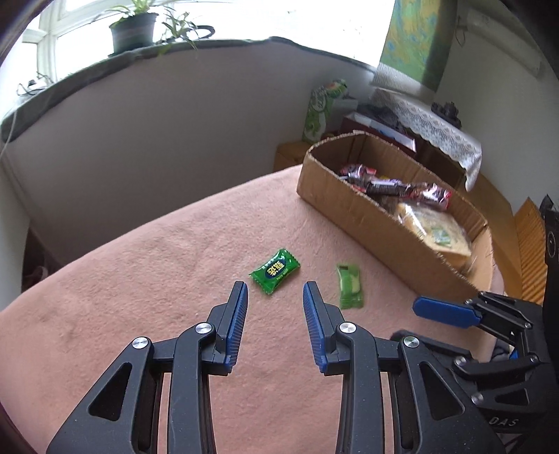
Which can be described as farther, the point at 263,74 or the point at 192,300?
the point at 263,74

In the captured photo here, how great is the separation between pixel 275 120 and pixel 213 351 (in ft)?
2.720

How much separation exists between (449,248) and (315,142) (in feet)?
2.610

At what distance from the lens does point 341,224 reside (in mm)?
236

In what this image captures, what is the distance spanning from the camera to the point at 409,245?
0.171 metres

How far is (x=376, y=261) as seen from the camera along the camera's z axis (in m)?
0.220

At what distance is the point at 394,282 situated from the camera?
204mm

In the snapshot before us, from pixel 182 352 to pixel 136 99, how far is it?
596 millimetres

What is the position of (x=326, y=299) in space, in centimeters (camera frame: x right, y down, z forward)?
(4.7, 6.1, 18.6)

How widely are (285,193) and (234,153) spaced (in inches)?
21.88

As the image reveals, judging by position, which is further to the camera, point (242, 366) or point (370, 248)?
point (370, 248)

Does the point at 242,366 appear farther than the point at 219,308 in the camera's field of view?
Yes

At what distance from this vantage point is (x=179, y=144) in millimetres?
571

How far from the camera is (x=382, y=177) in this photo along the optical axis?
31.6 centimetres

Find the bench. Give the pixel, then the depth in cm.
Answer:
[139,279], 17.1 cm

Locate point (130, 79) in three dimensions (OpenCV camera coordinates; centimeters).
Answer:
(-35.7, -37.7, 33.3)

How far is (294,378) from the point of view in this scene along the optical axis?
13.9cm

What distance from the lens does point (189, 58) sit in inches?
15.51
